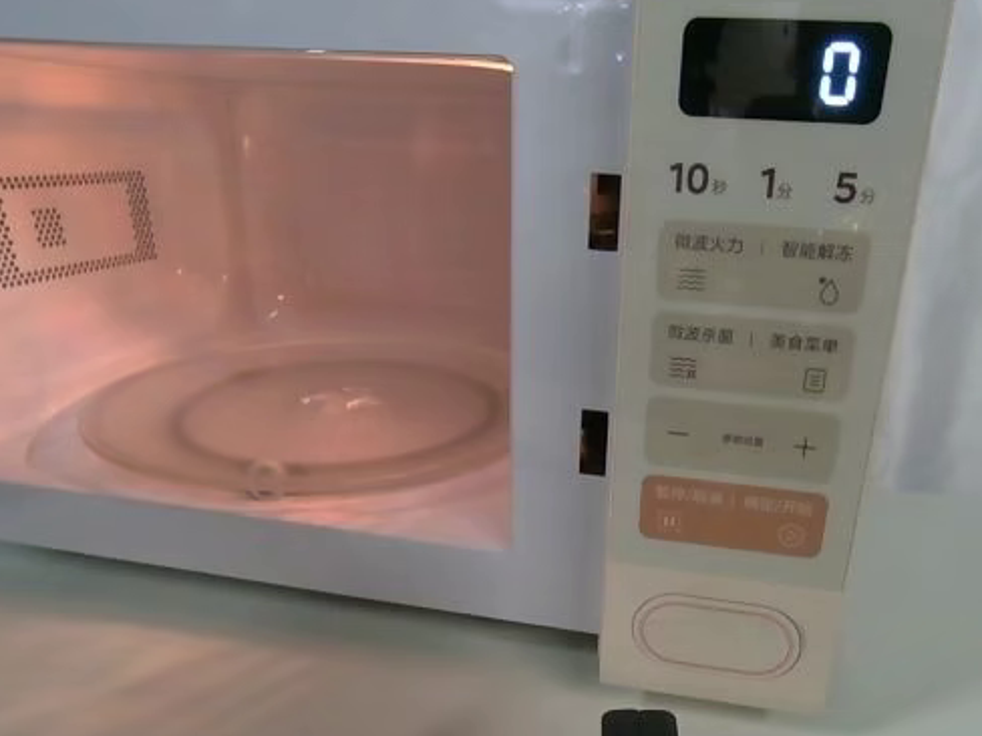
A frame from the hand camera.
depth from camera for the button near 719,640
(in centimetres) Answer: 27.0 cm
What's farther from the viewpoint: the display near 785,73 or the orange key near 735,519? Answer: The orange key
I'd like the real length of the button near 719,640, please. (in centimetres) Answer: 5.7 cm
